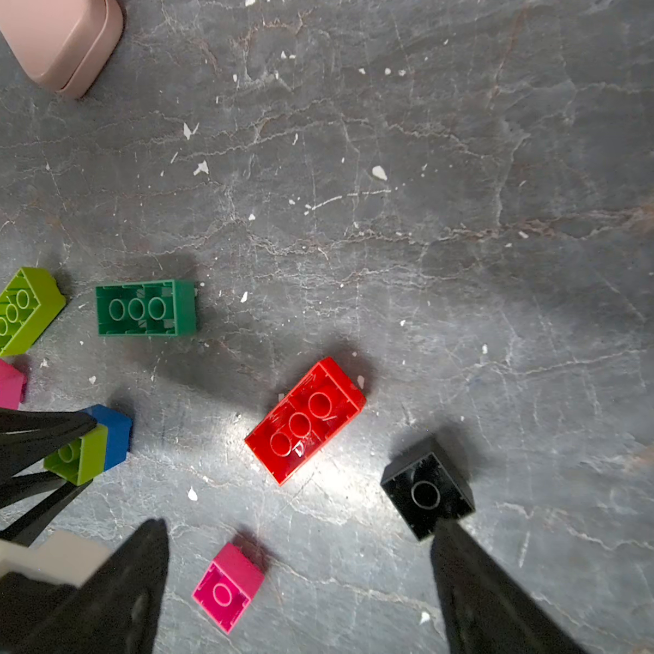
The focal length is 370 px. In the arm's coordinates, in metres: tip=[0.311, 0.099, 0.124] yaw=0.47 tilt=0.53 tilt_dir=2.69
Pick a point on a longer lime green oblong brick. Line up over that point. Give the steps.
Longer lime green oblong brick: pixel (28, 303)
Where the gripper would land: (379, 413)
Gap right in the picture ≈ -0.251 m
Gap up in the picture ≈ 0.058 m
Picture right, in the arm's axes = (cos(yaw), sin(yaw)) = (cos(0.47), sin(0.47)) = (0.892, 0.453)
Picture up, in the arm's axes = (-sin(yaw), cos(yaw)) = (-0.453, 0.892)
Move = gap right * picture right + gap up * picture up = -0.251 * (0.892, 0.453) + 0.058 * (-0.453, 0.892) = (-0.250, -0.062) m
New position = tip + move = (0.311, 0.099) + (-0.250, -0.062) = (0.061, 0.037) m
Length of the move = sqrt((-0.250)^2 + (-0.062)^2) = 0.258 m
Already lined up (within 0.02 m)? 0.258 >= 0.02, so no
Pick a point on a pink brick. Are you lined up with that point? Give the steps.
Pink brick: pixel (232, 582)
Where the gripper would land: (379, 413)
Gap right in the picture ≈ -0.083 m
Gap up in the picture ≈ -0.099 m
Picture right, in the arm's axes = (cos(yaw), sin(yaw)) = (cos(0.47), sin(0.47)) = (0.892, 0.453)
Picture up, in the arm's axes = (-sin(yaw), cos(yaw)) = (-0.453, 0.892)
Move = gap right * picture right + gap up * picture up = -0.083 * (0.892, 0.453) + (-0.099) * (-0.453, 0.892) = (-0.029, -0.126) m
New position = tip + move = (0.311, 0.099) + (-0.029, -0.126) = (0.282, -0.027) m
Length of the move = sqrt((-0.029)^2 + (-0.126)^2) = 0.129 m
Lined up (within 0.02 m)? 0.129 >= 0.02, so no
